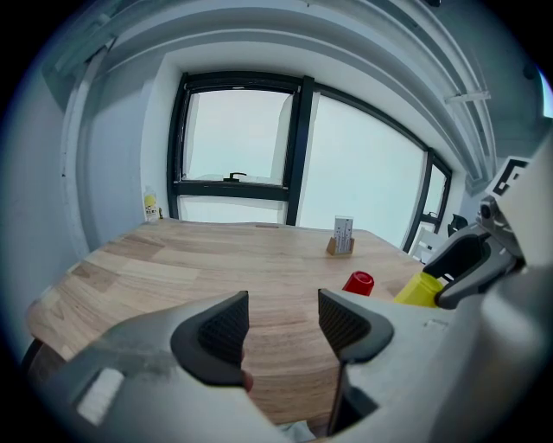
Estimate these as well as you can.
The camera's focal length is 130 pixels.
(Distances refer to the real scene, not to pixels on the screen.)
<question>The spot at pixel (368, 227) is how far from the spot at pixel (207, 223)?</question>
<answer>1.387 metres</answer>
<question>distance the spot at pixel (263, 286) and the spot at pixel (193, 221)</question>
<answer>0.920 metres</answer>
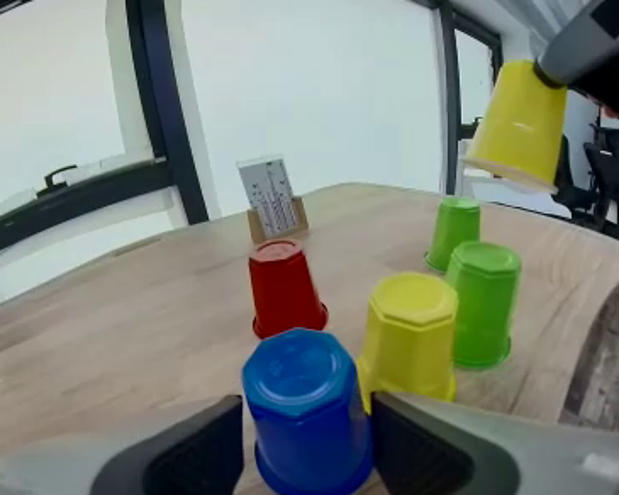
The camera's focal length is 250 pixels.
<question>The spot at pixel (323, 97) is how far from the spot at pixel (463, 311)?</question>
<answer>1.165 metres</answer>
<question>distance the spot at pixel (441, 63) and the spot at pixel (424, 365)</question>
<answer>1.957 metres</answer>
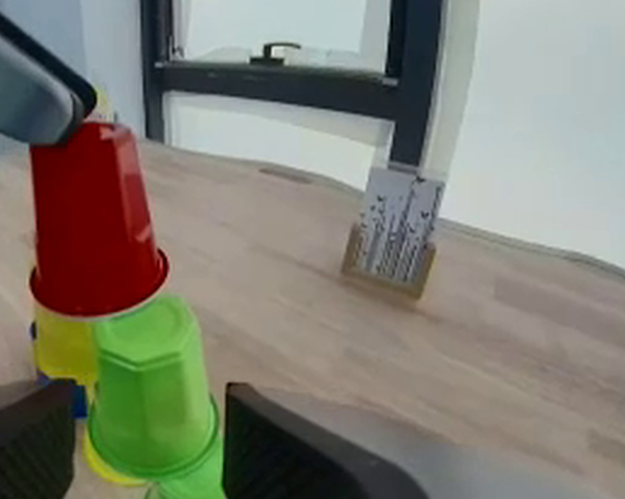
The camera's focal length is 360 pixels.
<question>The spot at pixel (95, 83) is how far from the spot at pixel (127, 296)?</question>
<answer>1.142 metres</answer>
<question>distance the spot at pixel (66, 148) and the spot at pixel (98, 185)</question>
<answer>0.019 metres</answer>
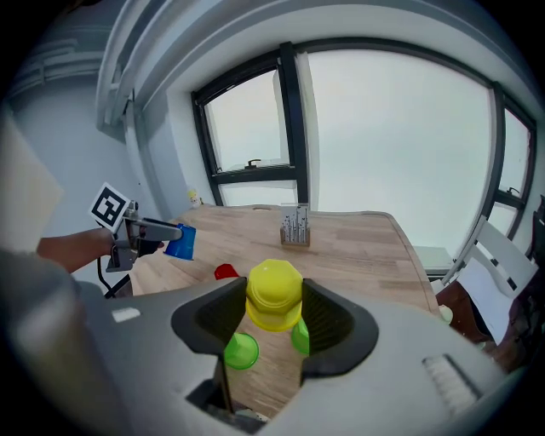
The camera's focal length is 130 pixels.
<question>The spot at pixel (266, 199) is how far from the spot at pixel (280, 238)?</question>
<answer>0.671 metres</answer>
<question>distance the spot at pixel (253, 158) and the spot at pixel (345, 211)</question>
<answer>0.855 metres</answer>
